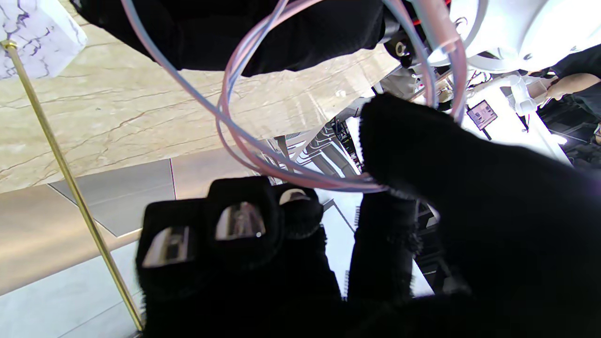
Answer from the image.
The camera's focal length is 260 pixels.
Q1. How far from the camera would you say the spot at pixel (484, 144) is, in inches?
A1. 2.4 inches

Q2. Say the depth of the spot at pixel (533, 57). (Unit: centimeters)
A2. 17.7 centimeters

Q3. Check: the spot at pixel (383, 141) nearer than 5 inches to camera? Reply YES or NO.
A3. YES

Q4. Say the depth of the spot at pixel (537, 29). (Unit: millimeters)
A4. 161 millimeters

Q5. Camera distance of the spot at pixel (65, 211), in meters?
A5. 0.422 meters

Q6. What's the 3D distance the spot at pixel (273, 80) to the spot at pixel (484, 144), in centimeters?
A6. 46.7 centimeters

